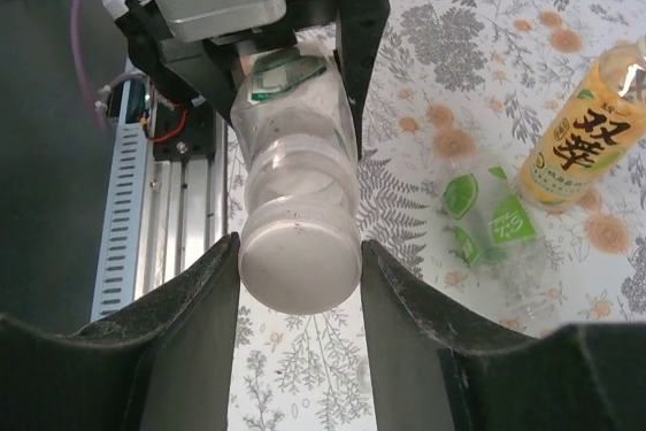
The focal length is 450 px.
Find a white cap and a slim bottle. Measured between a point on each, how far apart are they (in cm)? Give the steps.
White cap: pixel (300, 243), depth ≈ 13.4 cm
Slim bottle: pixel (622, 99), depth ≈ 31.4 cm
Gap in the image plane ≈ 23.7 cm
Depth gap = 31.4 - 13.4 = 18.0 cm
Total distance = √(gap in the image plane² + depth gap²) = √(23.7² + 18.0²) = 29.8 cm
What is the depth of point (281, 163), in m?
0.169
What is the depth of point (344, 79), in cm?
24.3
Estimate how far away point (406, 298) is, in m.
0.094
